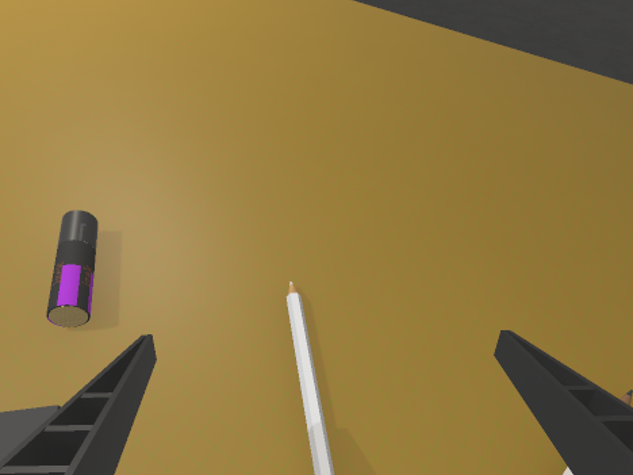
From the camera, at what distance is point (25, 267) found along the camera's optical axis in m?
0.210

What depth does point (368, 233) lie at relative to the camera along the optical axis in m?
0.251

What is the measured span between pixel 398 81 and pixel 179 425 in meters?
0.341

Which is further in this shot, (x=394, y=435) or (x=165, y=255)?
(x=165, y=255)

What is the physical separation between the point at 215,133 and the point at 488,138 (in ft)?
0.689

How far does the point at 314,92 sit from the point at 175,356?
0.263 metres

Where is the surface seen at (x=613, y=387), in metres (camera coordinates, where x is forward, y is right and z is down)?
(0.193, 0.138, 0.071)

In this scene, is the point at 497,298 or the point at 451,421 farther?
the point at 497,298

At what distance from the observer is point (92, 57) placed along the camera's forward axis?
38.0cm

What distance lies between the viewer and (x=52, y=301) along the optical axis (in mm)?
178

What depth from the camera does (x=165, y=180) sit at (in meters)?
0.269

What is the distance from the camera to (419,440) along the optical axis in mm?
166

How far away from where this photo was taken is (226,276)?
0.218 m

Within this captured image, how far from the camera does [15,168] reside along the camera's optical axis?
0.265m

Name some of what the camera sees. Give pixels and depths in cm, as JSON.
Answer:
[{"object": "pencil", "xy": [318, 439], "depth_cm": 15.6}, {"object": "battery", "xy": [73, 271], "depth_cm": 19.0}]

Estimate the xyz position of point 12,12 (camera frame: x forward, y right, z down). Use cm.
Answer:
(43.5, -31.8, -23.2)

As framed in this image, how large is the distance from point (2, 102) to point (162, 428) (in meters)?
0.305
